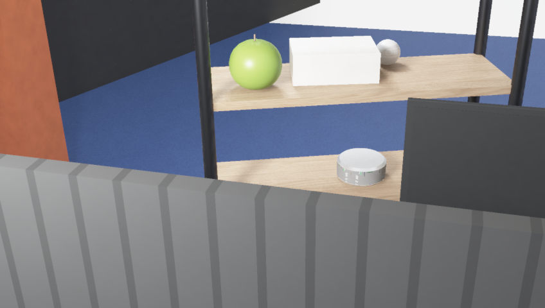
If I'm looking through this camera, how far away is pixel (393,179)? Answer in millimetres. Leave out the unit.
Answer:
1168
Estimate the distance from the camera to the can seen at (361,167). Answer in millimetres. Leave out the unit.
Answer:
1136
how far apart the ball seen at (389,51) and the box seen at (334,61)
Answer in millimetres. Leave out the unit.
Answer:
122
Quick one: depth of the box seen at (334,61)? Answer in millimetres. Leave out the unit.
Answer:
1049
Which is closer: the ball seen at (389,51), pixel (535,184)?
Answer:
pixel (535,184)
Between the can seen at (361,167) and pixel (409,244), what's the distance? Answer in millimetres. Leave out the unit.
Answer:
669
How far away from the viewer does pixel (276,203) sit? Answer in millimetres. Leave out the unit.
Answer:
485
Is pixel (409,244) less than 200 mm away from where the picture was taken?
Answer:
No.
